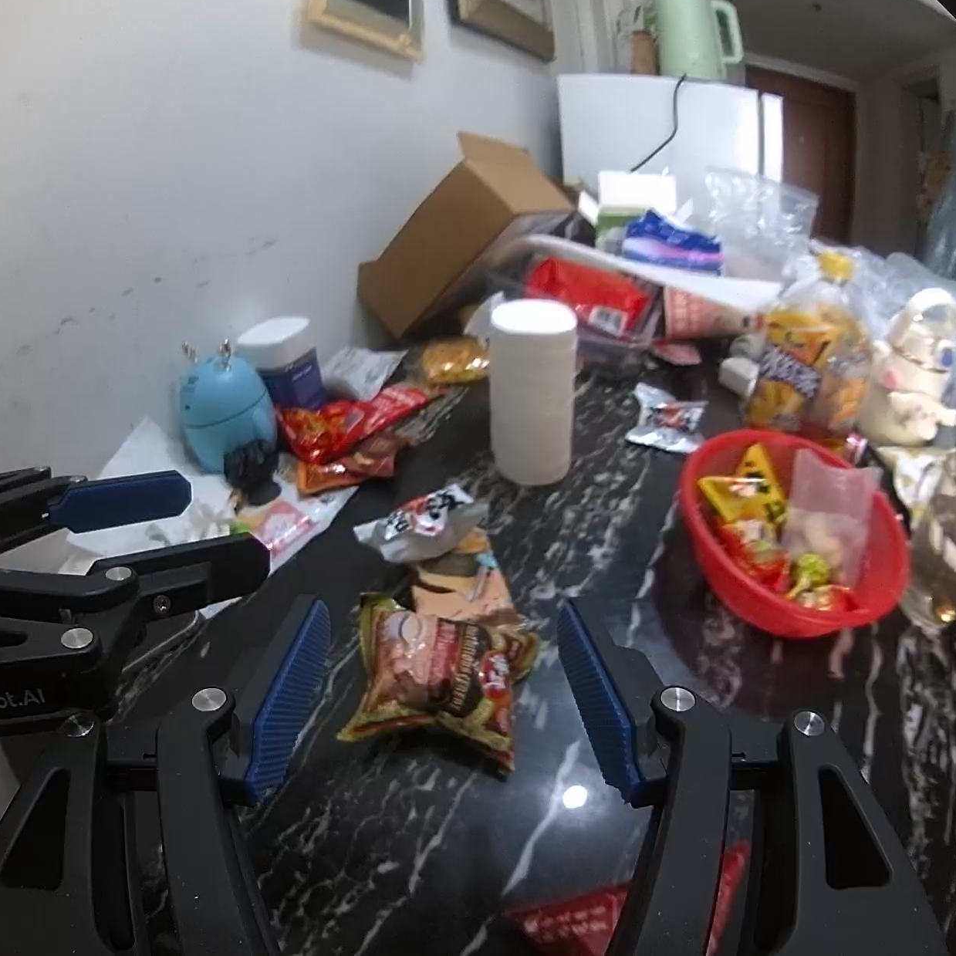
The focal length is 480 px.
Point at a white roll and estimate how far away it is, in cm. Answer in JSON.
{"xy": [532, 393], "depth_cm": 33.2}
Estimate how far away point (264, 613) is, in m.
0.298
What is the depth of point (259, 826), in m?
0.183
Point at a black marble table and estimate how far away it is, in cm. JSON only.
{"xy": [537, 809], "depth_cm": 18.7}
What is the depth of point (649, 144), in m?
0.760
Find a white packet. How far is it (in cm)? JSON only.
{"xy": [421, 528], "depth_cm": 28.4}
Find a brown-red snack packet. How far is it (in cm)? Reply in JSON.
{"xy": [438, 679], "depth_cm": 20.5}
